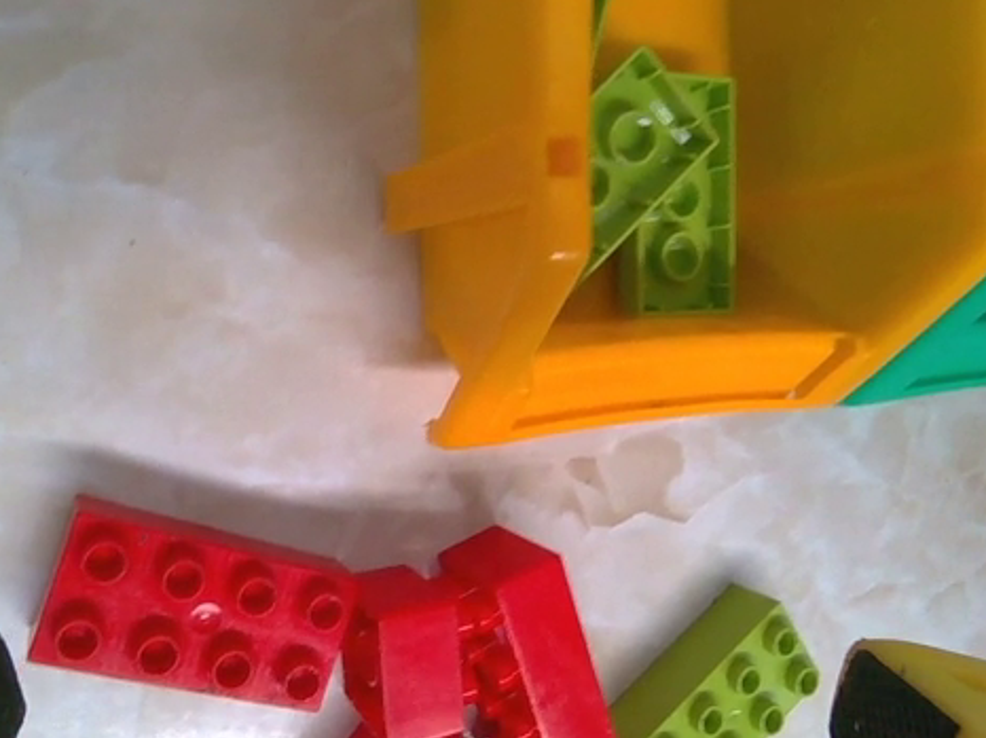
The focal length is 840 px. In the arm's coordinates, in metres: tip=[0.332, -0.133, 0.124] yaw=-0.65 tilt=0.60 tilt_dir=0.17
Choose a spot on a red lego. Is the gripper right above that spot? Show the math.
Red lego: at (159, 599)
Spot straight below the gripper: (220, 504)
Gap right in the picture ≈ -0.017 m
Gap up in the picture ≈ -0.016 m
Picture right, in the arm's axes = (cos(yaw), sin(yaw)) = (cos(-0.65), sin(-0.65)) = (0.796, -0.605)
Picture up, in the arm's axes = (-sin(yaw), cos(yaw)) = (0.605, 0.796)
Move = gap right · picture right + gap up · picture up = -0.017 · (0.796, -0.605) + (-0.016) · (0.605, 0.796) = (-0.023, -0.002) m
Goal = tip + move = (0.332, -0.133) + (-0.023, -0.002) = (0.309, -0.135) m
Length of the move = √((-0.023)² + (-0.002)²) = 0.023 m
Lined up (within 0.02 m)? 0.023 ≥ 0.02, so no
